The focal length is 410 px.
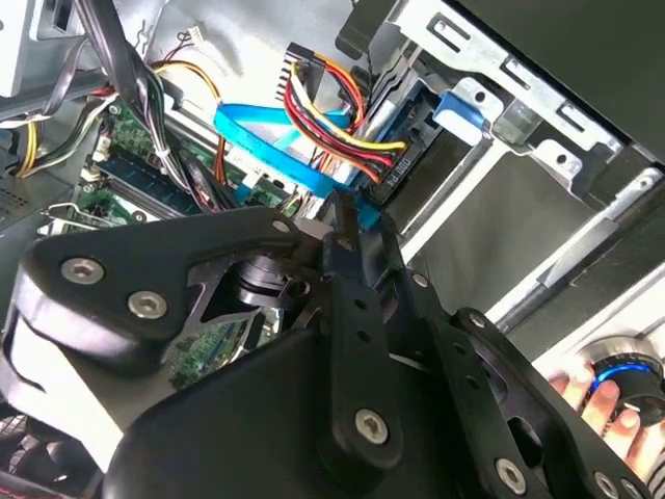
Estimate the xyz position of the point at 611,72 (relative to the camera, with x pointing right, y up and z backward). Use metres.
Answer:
(0.076, 0.048, -0.111)

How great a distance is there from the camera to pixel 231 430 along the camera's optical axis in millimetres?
59

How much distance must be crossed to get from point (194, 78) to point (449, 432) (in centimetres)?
28.5

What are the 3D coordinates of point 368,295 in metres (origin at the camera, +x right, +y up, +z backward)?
(0.009, -0.011, -0.096)

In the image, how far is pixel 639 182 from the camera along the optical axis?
13.1 centimetres

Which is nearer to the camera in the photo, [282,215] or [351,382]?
[351,382]

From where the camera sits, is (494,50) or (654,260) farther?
(654,260)

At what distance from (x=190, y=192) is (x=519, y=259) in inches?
7.59

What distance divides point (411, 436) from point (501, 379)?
0.144ft

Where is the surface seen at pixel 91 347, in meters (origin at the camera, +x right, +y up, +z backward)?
(-0.037, -0.016, -0.064)

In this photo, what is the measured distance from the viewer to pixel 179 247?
0.084 m

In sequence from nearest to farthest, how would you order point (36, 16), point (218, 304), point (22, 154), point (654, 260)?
point (218, 304), point (654, 260), point (36, 16), point (22, 154)

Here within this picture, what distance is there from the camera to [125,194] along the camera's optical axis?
0.308 m

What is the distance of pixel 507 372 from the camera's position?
10.5cm

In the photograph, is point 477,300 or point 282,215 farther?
point 477,300

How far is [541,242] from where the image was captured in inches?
7.41

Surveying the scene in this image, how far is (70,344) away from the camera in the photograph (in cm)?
6.4

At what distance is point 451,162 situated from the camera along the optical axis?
0.490 feet

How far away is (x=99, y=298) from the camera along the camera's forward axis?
0.065 metres

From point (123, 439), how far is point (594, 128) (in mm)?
142

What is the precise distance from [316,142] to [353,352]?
0.318ft

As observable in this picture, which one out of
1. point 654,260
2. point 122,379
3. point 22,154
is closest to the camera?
point 122,379

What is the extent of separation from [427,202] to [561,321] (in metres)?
0.067
